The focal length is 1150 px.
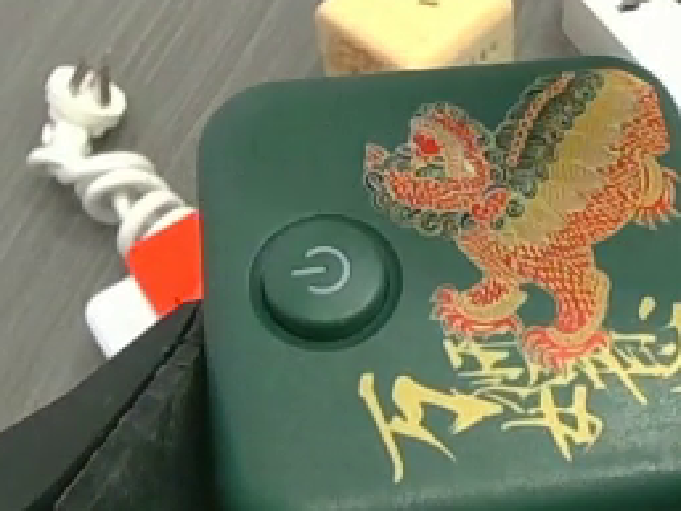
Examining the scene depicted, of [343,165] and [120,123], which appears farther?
[120,123]

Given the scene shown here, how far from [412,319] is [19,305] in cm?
36.0

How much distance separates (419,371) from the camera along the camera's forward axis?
114 millimetres

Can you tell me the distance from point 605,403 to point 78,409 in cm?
5.0

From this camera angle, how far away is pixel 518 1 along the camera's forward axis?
0.509m

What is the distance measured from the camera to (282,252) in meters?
0.120

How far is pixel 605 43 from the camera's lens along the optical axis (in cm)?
46.3

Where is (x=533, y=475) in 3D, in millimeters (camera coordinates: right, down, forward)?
(19, 21, 109)

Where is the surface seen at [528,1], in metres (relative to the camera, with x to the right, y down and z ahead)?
(0.085, -0.115, 0.508)

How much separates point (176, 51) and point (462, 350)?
0.420 m

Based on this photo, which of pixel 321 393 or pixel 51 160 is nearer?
pixel 321 393

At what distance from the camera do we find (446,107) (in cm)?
12.9

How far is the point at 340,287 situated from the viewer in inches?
4.63

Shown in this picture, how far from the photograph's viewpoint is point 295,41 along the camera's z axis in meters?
0.510

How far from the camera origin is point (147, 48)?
0.517 meters
